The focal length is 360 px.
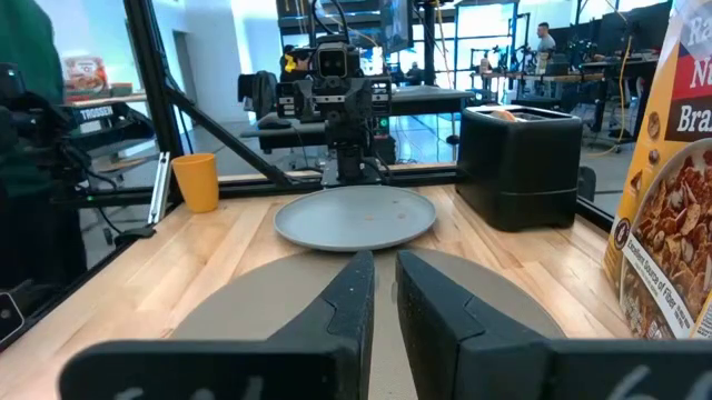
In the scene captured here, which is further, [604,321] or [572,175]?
[572,175]

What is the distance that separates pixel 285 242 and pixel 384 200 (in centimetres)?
21.6

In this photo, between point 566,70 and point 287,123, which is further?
point 566,70

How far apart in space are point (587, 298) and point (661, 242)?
0.102 metres

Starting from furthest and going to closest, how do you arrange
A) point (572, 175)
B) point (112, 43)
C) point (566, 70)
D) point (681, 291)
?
point (566, 70), point (112, 43), point (572, 175), point (681, 291)

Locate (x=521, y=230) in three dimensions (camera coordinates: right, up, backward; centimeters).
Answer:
(25.0, -4.0, -54.0)

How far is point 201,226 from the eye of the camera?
632 mm

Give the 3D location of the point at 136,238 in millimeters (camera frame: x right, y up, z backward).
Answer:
(-358, -57, -597)

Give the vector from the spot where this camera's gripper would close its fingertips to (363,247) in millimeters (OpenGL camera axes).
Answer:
(2, -40, -381)

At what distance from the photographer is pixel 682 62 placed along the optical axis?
0.306 m

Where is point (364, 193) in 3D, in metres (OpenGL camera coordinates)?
(0.020, 0.018, -0.690)

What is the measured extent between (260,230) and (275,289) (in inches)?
7.54

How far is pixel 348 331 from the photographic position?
0.061 metres

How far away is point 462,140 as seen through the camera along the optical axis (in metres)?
0.669

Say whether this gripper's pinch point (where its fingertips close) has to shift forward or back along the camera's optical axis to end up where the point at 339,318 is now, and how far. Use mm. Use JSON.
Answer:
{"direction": "back", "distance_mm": 44}

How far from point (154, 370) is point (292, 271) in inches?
17.21

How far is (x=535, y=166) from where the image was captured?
19.75 inches

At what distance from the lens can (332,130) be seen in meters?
0.713

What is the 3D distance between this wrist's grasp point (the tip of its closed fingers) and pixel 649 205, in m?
0.354

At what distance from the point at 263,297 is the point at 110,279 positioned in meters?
0.230

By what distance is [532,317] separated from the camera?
0.357 metres

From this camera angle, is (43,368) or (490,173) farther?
(490,173)

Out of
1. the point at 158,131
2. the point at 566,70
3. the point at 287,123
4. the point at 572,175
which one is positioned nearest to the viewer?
the point at 572,175

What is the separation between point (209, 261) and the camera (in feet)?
1.665

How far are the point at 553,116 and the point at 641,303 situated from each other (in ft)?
1.025

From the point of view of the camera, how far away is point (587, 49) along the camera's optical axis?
3744mm

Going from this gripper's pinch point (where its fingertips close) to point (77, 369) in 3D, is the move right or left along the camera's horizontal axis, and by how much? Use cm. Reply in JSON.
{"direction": "left", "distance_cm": 3.8}
